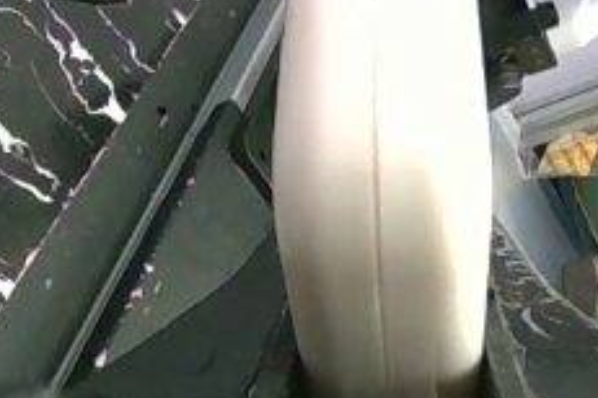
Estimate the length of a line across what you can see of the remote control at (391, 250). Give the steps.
True size ≈ 1.6 cm
Endpoints: (280, 250), (487, 250)
Size in pixels = 487 - 280 = 207 px
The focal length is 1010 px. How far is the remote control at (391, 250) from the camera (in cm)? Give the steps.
Distance from the camera = focal length · true size / size in pixels = 1010 · 1.6 / 207 = 7.8 cm
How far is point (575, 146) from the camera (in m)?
0.899
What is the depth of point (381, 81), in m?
0.078
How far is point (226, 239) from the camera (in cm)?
46.4
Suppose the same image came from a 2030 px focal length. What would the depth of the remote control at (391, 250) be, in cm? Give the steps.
Distance from the camera = focal length · true size / size in pixels = 2030 · 1.6 / 207 = 15.7 cm
